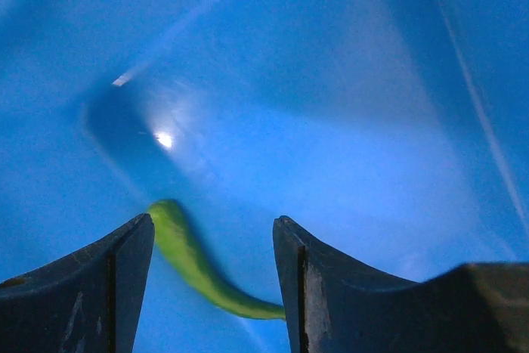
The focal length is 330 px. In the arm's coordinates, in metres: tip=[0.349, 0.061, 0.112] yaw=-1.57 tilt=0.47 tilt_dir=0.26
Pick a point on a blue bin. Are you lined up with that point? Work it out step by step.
Blue bin: pixel (338, 113)
Going straight down, the gripper lands at: (235, 152)
Offset right in the image ≈ 0.068 m
Offset up in the image ≈ 0.030 m
Image right, in the arm's axes = (cos(yaw), sin(yaw)) = (cos(-1.57), sin(-1.57)) = (0.001, -1.000)
Image up, in the arm's axes = (-sin(yaw), cos(yaw)) = (1.000, 0.001)
Move = offset right * image right + offset up * image up = 0.068 * (0.001, -1.000) + 0.030 * (1.000, 0.001) = (0.030, -0.068) m
New position = tip + move = (0.349, 0.061) + (0.030, -0.068) = (0.379, -0.007) m
Length of the move = sqrt(0.030^2 + (-0.068)^2) = 0.074 m
Lined up (within 0.02 m)? 0.074 >= 0.02, so no
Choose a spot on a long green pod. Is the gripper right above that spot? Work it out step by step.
Long green pod: pixel (175, 241)
Going straight down, the gripper lands at: (235, 152)
Offset right in the image ≈ -0.043 m
Offset up in the image ≈ -0.066 m
Image right, in the arm's axes = (cos(yaw), sin(yaw)) = (cos(-1.57), sin(-1.57)) = (0.001, -1.000)
Image up, in the arm's axes = (-sin(yaw), cos(yaw)) = (1.000, 0.001)
Move = offset right * image right + offset up * image up = -0.043 * (0.001, -1.000) + (-0.066) * (1.000, 0.001) = (-0.066, 0.043) m
New position = tip + move = (0.349, 0.061) + (-0.066, 0.043) = (0.283, 0.104) m
Length of the move = sqrt((-0.066)^2 + 0.043^2) = 0.079 m
Lined up (within 0.02 m)? 0.079 >= 0.02, so no
